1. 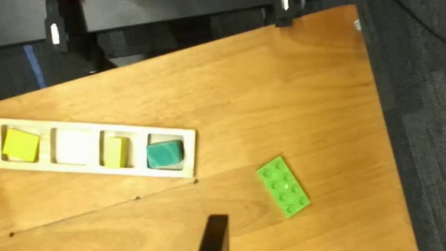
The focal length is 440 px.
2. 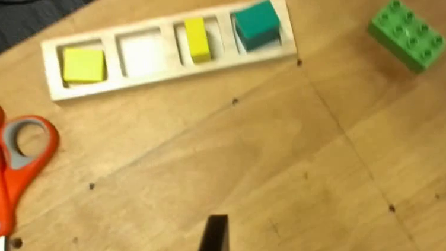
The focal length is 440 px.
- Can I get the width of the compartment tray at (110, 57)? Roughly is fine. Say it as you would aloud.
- Six centimetres
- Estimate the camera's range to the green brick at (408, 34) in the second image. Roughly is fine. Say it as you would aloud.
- Thirty-eight centimetres
